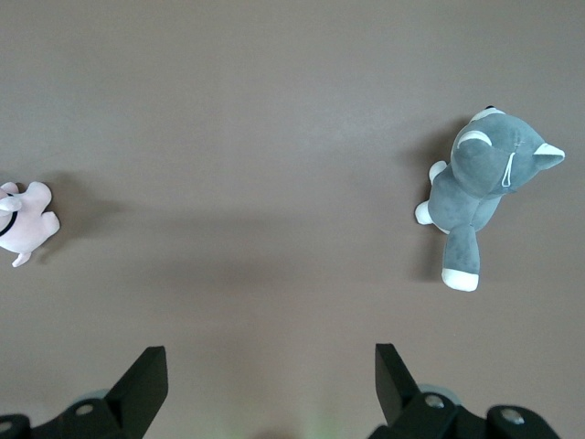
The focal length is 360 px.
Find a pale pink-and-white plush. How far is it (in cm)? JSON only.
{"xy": [23, 222], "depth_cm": 56.6}
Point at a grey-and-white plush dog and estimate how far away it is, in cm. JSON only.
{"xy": [484, 196], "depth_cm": 50.2}
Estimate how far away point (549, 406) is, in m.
0.683
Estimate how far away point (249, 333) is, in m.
0.664
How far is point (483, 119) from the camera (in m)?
0.482
